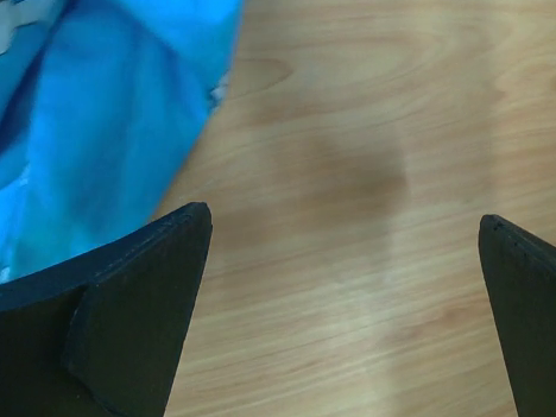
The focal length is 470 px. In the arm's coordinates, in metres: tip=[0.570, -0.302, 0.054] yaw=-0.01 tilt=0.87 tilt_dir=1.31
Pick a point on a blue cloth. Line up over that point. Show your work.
Blue cloth: pixel (76, 51)
Where the gripper would land: (322, 207)
Gap right in the image ≈ -0.081 m
Gap up in the image ≈ 0.051 m
Image right, in the arm's axes = (cos(yaw), sin(yaw)) = (cos(-0.01), sin(-0.01)) = (1.000, -0.010)
Image up, in the arm's axes = (-sin(yaw), cos(yaw)) = (0.010, 1.000)
Move = gap right × image right + gap up × image up = -0.081 × (1.000, -0.010) + 0.051 × (0.010, 1.000) = (-0.080, 0.052) m
Goal = tip + move = (0.570, -0.302) + (-0.080, 0.052) = (0.490, -0.250) m
Length of the move = √((-0.080)² + 0.052²) = 0.095 m
Lined up already (within 0.02 m)? 0.095 ≥ 0.02, so no
